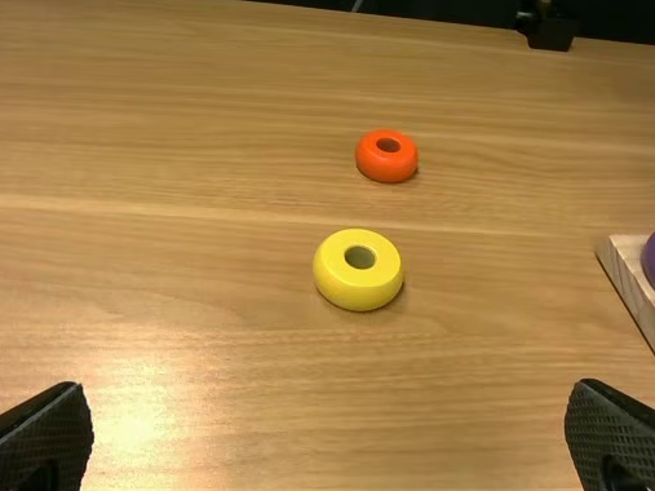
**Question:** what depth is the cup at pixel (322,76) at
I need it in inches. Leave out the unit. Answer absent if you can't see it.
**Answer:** absent

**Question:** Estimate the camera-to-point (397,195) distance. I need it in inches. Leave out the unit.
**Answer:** 13.3

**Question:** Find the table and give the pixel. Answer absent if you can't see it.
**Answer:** (132,427)

